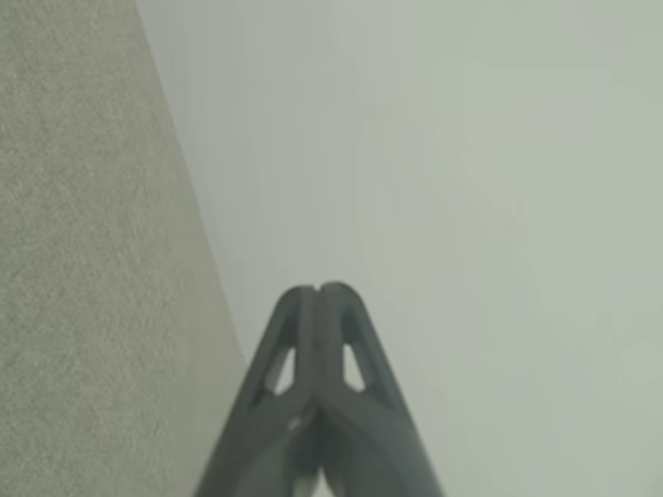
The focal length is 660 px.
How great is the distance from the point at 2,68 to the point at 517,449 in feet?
2.59

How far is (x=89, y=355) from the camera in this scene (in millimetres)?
273

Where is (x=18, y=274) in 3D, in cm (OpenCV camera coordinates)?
(-10.9, 0.9, 23.2)

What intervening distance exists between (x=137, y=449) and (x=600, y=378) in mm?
627

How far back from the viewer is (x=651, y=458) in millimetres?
836

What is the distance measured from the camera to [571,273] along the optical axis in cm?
70.0

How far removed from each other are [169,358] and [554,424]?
2.035ft

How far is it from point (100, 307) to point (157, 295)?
0.202 feet

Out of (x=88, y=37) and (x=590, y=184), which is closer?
(x=88, y=37)

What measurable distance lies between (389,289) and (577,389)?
0.27 metres

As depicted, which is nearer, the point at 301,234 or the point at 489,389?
the point at 301,234

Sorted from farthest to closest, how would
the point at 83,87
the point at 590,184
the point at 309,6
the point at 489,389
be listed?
1. the point at 489,389
2. the point at 590,184
3. the point at 309,6
4. the point at 83,87

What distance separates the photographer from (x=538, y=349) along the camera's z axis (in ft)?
2.50

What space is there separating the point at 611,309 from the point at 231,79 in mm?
470

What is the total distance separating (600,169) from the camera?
0.63 m

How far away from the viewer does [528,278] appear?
0.71 metres

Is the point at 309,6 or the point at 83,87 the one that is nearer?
the point at 83,87

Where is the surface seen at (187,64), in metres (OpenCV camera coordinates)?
(-0.130, -0.167, 0.601)

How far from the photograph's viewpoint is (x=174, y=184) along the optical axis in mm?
395

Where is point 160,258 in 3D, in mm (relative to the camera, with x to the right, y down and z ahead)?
(-92, 5, 357)

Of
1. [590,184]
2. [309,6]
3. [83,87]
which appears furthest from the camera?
[590,184]

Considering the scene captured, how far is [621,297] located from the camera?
71.0cm

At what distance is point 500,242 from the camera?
0.69 m
